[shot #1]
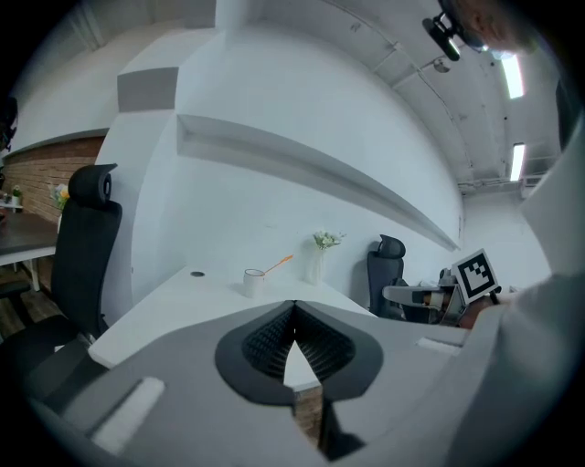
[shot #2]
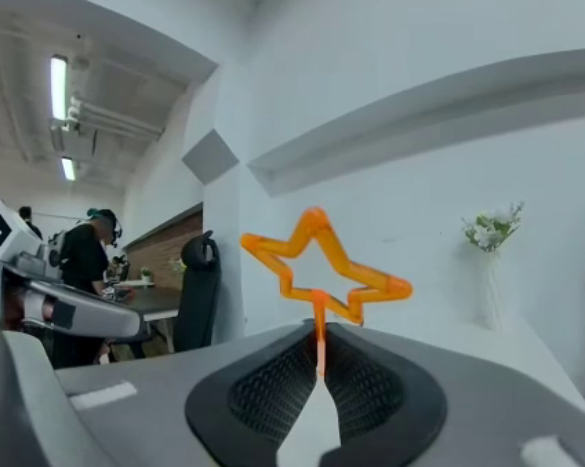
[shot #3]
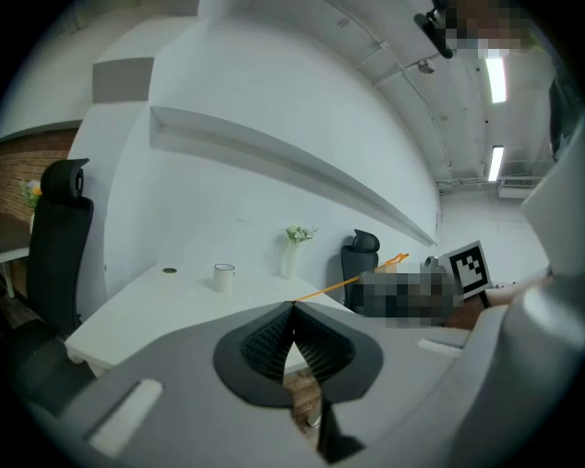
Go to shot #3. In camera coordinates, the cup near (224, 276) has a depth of 0.450 meters.
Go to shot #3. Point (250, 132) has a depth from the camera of 0.560 meters.
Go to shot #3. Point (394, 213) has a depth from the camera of 1.378 meters.
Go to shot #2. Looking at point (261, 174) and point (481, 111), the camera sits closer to point (481, 111).
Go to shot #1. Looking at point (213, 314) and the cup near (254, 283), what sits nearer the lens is point (213, 314).
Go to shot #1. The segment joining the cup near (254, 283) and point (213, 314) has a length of 0.173 meters.
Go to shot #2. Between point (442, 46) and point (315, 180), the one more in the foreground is point (442, 46).
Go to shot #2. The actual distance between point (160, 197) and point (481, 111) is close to 2.570 meters.
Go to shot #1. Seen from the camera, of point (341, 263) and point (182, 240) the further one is point (341, 263).
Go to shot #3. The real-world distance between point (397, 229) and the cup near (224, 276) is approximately 1.931 meters.
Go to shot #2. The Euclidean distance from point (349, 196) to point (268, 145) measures 0.411 meters.
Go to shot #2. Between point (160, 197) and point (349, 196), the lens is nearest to point (349, 196).
